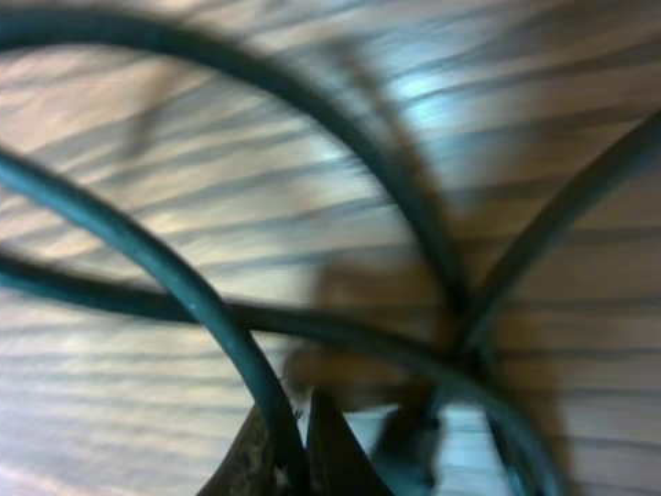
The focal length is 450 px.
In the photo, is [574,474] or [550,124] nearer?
[550,124]

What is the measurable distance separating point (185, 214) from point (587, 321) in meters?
0.078

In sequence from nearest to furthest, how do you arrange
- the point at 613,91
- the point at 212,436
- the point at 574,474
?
the point at 613,91 < the point at 574,474 < the point at 212,436

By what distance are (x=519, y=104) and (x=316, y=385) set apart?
2.74 inches

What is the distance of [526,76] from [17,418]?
170mm

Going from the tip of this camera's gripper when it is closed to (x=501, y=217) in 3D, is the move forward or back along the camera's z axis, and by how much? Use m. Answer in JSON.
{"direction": "back", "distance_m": 0.020}

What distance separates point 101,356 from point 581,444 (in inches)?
4.45

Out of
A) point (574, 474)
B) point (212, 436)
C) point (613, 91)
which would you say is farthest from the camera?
point (212, 436)

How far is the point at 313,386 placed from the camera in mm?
101

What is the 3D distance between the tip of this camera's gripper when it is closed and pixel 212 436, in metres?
0.036

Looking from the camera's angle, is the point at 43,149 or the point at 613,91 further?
the point at 43,149

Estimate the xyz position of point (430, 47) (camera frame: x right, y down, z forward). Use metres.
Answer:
(0.015, -0.031, 0.069)

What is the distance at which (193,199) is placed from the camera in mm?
90

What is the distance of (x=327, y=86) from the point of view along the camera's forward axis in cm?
7.5

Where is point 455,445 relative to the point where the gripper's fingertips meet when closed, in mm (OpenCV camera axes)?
(32, 7, 1)

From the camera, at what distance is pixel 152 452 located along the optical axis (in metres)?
0.125

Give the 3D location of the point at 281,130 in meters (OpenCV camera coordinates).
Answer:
(-0.009, -0.021, 0.080)

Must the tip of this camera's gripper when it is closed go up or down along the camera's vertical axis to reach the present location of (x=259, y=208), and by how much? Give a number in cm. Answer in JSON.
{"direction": "up", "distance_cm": 4.2}

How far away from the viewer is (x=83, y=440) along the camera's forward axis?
13.3 centimetres

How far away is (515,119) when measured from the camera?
0.227ft

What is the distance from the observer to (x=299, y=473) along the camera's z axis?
2.59 inches

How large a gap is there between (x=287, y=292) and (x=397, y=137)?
0.038 m

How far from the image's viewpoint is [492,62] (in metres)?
0.067

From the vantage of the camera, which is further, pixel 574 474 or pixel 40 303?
pixel 40 303

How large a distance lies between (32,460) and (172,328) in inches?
3.67

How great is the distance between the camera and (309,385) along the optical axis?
3.99 inches

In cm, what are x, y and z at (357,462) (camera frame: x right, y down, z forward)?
(0.4, 3.1, 6.4)
